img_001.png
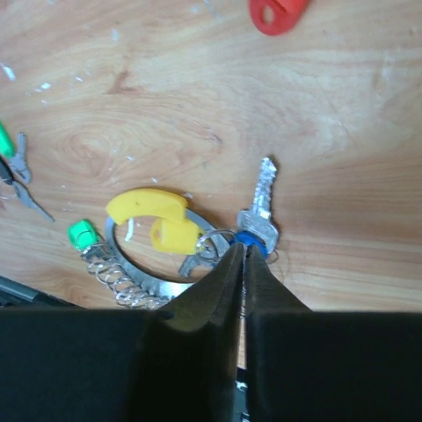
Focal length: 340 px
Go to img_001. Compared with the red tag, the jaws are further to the left in the image.
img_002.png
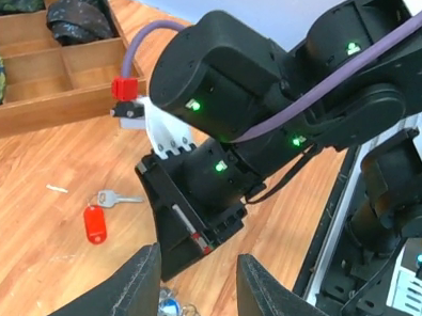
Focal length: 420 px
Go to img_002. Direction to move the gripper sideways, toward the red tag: left.
